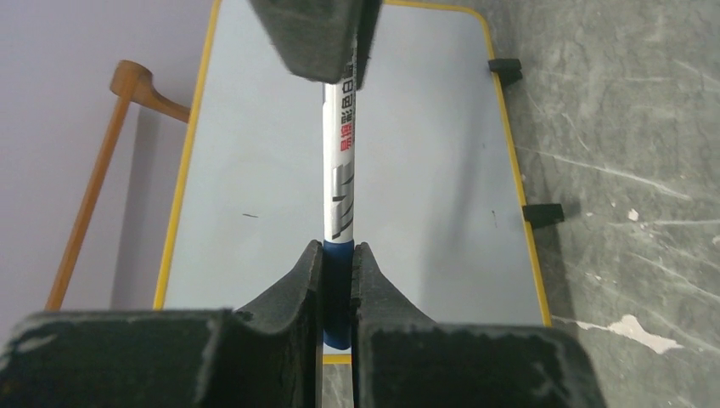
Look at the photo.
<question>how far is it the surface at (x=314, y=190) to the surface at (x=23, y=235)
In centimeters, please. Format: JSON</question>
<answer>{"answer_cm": 46.0}</answer>
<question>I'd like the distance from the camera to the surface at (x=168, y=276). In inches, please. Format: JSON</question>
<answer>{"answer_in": 9.8}</answer>
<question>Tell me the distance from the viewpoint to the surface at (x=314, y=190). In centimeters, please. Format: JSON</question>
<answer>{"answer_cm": 28.7}</answer>
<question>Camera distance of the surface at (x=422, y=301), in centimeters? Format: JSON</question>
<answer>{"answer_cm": 26.2}</answer>
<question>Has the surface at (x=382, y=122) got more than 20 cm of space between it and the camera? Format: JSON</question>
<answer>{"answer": true}</answer>
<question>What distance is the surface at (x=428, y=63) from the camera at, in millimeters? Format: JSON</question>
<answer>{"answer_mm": 352}</answer>
